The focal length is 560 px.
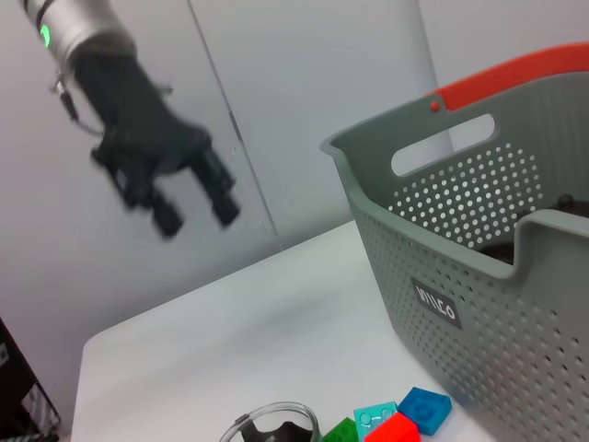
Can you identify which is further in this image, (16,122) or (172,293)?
(172,293)

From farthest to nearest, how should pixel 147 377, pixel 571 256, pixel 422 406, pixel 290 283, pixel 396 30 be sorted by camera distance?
pixel 396 30
pixel 290 283
pixel 147 377
pixel 422 406
pixel 571 256

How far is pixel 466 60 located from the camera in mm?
806

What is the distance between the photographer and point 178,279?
2.785ft

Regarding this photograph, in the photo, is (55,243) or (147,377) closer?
(147,377)

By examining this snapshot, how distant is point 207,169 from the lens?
452mm

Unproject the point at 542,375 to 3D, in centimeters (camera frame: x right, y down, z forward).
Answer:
(12.0, 7.5, 27.9)

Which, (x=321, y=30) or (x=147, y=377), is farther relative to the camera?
(x=321, y=30)

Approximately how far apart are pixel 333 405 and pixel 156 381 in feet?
0.754

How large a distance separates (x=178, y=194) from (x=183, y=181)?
2.1 cm

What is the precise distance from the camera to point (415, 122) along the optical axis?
522 mm

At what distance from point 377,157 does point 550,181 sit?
18.5 centimetres

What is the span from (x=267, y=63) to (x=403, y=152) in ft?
0.823

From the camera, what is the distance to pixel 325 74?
80.9 centimetres

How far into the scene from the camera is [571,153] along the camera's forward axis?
541 mm

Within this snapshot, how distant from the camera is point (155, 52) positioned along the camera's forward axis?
0.748 metres

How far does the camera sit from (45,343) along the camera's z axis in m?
0.834

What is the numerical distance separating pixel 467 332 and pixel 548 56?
0.321m

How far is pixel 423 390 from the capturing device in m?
0.426

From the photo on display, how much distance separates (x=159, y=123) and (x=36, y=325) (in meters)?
0.528

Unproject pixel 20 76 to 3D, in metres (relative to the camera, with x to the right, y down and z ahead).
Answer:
(-0.358, -0.188, 0.721)

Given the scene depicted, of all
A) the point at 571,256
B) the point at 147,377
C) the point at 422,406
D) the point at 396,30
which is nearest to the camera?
the point at 571,256

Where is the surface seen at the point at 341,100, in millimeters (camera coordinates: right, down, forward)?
(62, -182, 826)
